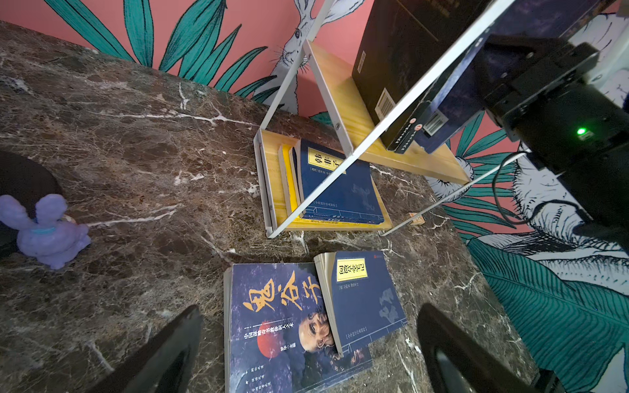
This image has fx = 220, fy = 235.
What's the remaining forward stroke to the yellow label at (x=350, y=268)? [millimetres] approximately 216 millimetres
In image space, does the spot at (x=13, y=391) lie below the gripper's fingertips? yes
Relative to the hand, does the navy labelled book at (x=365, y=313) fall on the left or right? right
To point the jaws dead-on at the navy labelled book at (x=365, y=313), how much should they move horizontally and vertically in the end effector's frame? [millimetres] 96 millimetres to the right, 238 millimetres down
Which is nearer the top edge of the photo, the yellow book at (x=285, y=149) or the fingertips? the yellow book at (x=285, y=149)
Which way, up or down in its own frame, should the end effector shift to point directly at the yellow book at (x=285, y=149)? down
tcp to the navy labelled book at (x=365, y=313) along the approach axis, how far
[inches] approximately 6.8 inches
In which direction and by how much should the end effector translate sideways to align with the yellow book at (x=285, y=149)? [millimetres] 37 millimetres to the left
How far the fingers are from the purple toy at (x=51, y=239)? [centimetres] approximately 24.1 centimetres
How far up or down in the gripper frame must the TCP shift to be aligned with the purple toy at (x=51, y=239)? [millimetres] 34 millimetres down
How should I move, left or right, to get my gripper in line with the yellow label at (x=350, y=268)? right
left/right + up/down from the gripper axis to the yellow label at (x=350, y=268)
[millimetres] 76 millimetres to the right, 190 millimetres down
